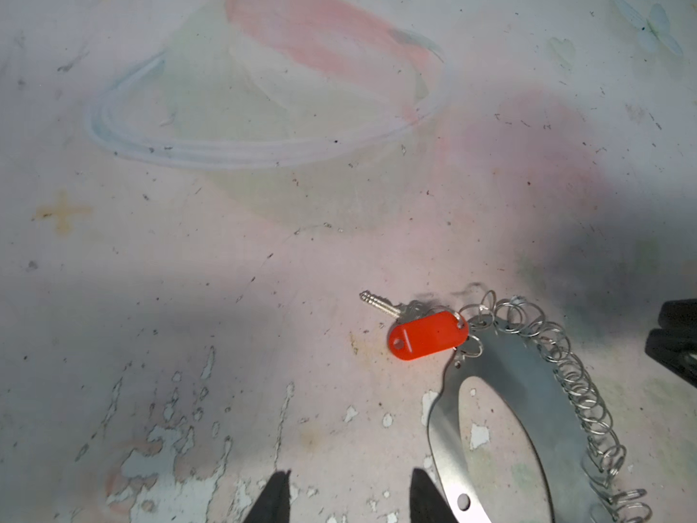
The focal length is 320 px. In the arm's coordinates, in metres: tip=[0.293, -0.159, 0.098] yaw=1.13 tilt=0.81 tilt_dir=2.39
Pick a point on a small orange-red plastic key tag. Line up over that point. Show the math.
Small orange-red plastic key tag: at (418, 338)
Spot straight below the gripper: (300, 440)
Gap right in the image ≈ 0.066 m
Gap up in the image ≈ 0.051 m
Image right, in the arm's axes = (cos(yaw), sin(yaw)) = (cos(1.13), sin(1.13)) = (0.427, 0.904)
Image up, in the arm's axes = (-sin(yaw), cos(yaw)) = (-0.904, 0.427)
Move = gap right × image right + gap up × image up = 0.066 × (0.427, 0.904) + 0.051 × (-0.904, 0.427) = (-0.018, 0.081) m
New position = tip + move = (0.293, -0.159) + (-0.018, 0.081) = (0.275, -0.078) m
Distance to move = √((-0.018)² + 0.081²) = 0.083 m
Lined up to begin with (within 0.02 m)? 0.083 ≥ 0.02, so no
